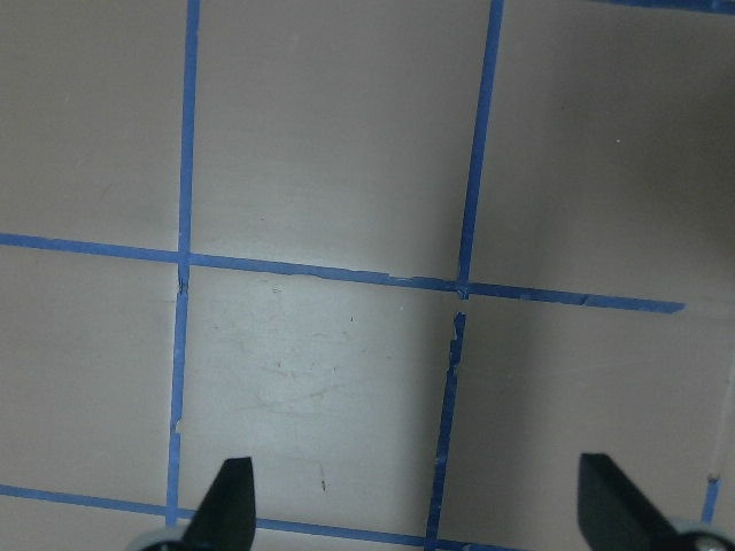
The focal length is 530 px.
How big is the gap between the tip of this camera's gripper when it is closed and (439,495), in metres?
0.344

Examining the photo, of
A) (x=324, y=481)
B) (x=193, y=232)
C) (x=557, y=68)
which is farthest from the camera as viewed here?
(x=324, y=481)

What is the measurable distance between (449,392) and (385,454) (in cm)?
8.0

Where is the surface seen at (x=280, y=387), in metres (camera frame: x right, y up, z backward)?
(-0.078, -0.096, -0.463)

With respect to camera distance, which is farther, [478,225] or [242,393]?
[242,393]

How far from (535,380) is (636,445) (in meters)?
0.106

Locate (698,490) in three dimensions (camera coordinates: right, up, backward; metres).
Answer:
(0.286, -0.186, -0.462)

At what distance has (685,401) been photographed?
451mm

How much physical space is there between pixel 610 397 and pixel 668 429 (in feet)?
0.193

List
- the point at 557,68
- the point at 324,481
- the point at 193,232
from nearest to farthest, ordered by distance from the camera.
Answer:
the point at 557,68 < the point at 193,232 < the point at 324,481

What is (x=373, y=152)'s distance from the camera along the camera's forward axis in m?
0.430

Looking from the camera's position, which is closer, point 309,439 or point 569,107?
point 569,107

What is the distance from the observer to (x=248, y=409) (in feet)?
1.533

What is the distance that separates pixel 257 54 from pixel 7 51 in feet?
0.675

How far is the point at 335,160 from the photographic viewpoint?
43.2 cm

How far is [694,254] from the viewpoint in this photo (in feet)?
1.417

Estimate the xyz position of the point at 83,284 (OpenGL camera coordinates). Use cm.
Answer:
(-24.7, -0.6, -45.7)

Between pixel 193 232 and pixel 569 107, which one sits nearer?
pixel 569 107

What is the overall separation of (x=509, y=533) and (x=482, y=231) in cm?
27.1

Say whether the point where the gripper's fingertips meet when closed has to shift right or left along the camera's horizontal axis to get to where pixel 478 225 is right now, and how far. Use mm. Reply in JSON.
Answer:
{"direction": "right", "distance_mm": 76}

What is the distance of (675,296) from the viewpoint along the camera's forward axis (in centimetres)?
43.8

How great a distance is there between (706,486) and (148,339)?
19.75 inches

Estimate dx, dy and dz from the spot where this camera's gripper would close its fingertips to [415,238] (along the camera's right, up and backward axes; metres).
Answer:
(0.024, 0.090, -0.279)

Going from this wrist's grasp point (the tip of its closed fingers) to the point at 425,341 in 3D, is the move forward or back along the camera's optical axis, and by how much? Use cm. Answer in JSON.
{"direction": "forward", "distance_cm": 29.2}

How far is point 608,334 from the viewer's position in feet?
1.460

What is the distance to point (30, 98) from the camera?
435 mm

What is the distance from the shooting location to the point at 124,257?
17.79 inches
